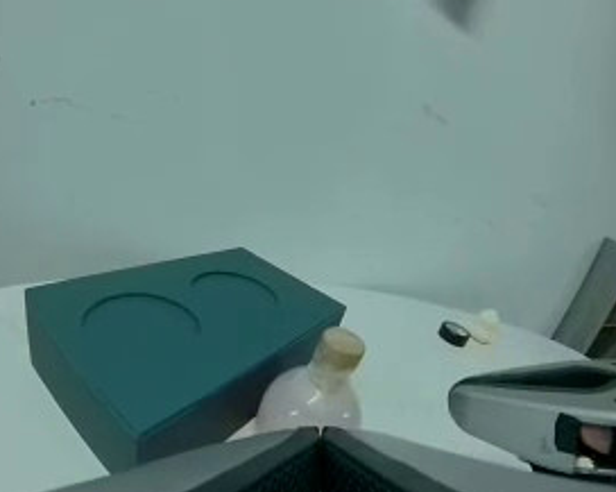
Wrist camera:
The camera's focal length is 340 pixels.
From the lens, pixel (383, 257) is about 0.595 metres away.
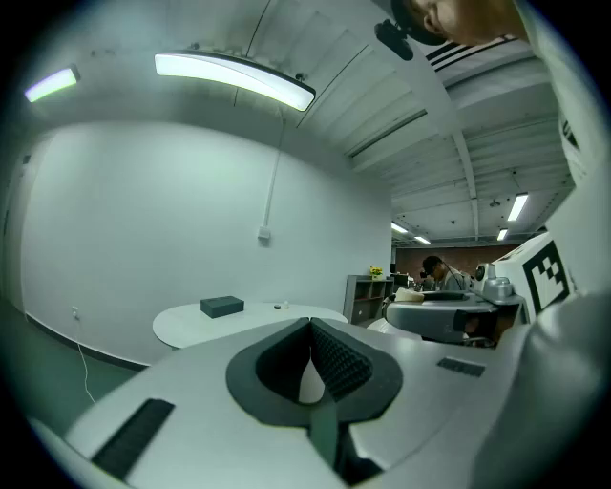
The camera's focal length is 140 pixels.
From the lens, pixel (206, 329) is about 0.565 metres away.
